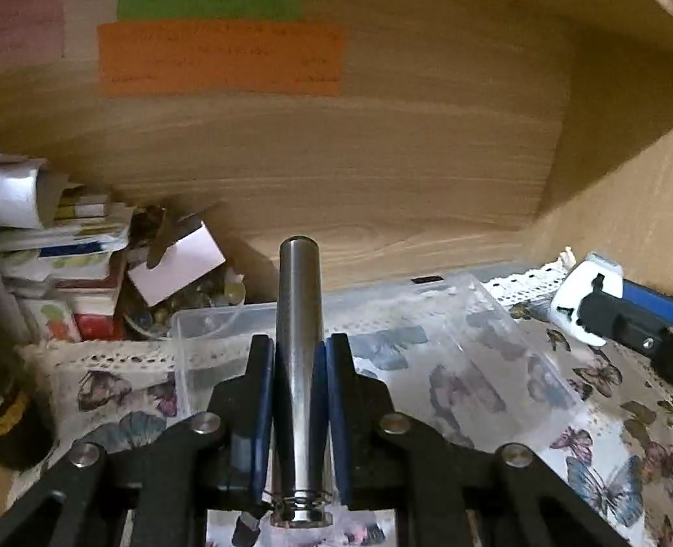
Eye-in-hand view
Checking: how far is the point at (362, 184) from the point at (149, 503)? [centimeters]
36.8 cm
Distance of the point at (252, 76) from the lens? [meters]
0.292 m
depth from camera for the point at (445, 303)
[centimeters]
42.2 cm
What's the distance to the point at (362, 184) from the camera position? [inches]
15.5 in
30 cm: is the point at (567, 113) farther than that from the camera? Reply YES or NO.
YES
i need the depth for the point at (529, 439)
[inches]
11.6 in
